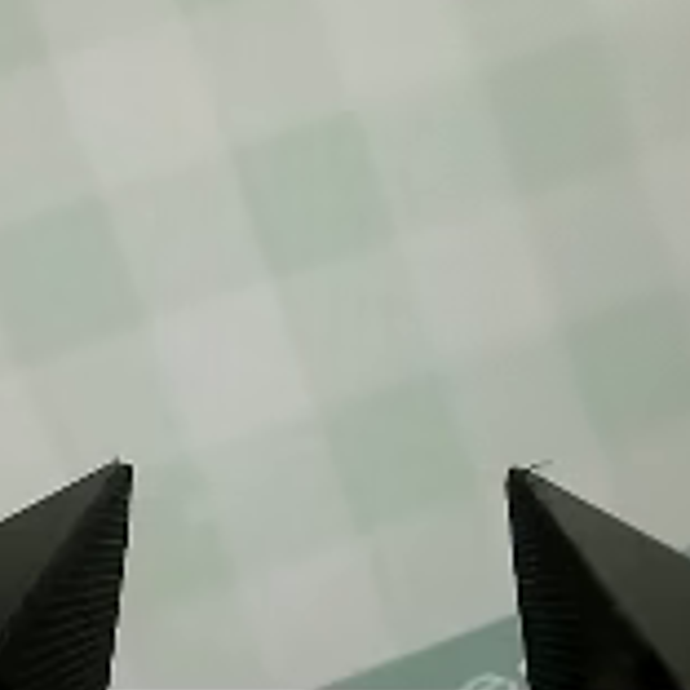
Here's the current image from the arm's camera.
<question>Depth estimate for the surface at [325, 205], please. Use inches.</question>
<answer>12.2in</answer>
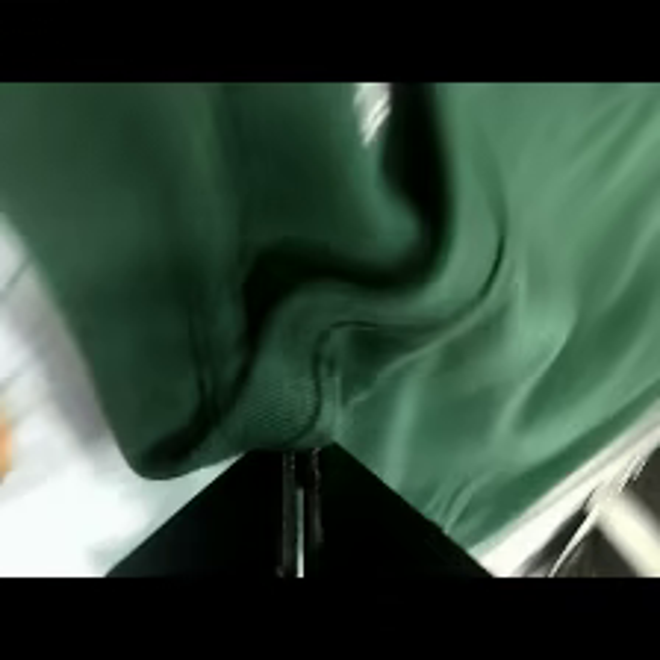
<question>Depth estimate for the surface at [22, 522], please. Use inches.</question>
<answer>5.2in</answer>
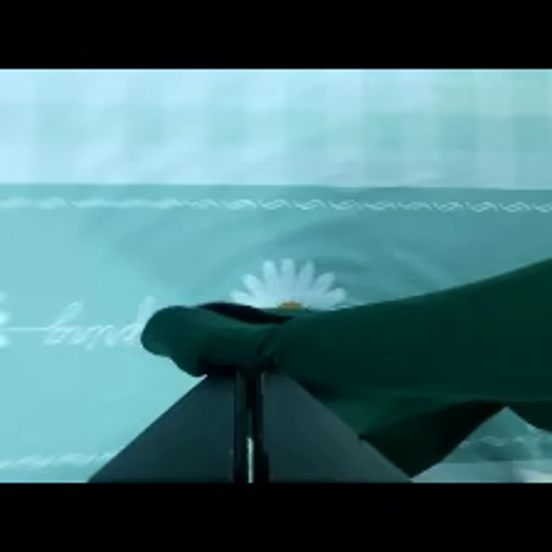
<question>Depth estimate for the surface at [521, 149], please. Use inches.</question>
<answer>23.3in</answer>
